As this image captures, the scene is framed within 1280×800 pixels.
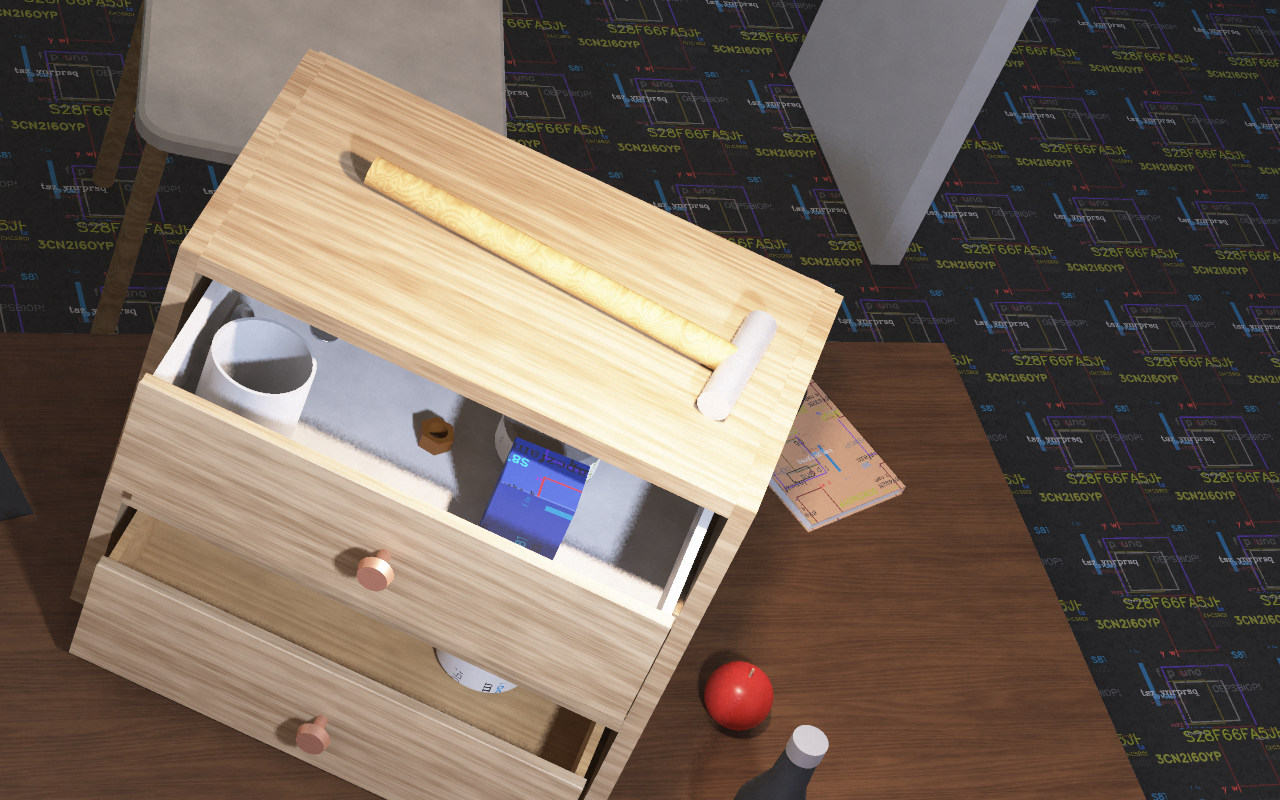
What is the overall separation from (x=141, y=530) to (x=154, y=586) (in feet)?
0.346

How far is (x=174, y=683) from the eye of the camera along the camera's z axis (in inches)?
107.46

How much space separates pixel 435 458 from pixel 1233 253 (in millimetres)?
2645

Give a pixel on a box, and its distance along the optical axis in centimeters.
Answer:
(535,497), 253.5 centimeters

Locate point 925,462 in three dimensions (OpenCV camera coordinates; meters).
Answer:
(0.276, 0.060, 3.249)

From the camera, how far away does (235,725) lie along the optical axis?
274.1 centimetres

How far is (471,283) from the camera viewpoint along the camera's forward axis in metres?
2.589

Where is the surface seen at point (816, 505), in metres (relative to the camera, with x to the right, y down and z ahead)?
(0.165, 0.099, 3.144)

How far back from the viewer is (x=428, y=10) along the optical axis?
4101mm

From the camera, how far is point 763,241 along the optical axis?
15.505ft

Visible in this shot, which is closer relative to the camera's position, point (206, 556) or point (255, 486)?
point (255, 486)

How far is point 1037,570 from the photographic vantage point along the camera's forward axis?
10.487ft

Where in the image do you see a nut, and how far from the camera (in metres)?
[438,430], 2.651 metres

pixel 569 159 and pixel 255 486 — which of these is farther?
pixel 569 159

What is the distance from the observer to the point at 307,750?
2690 millimetres

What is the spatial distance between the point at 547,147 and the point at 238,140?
94.0 centimetres

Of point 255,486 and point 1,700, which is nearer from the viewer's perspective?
point 255,486

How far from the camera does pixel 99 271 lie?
4.277 m

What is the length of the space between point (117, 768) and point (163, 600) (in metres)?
0.148
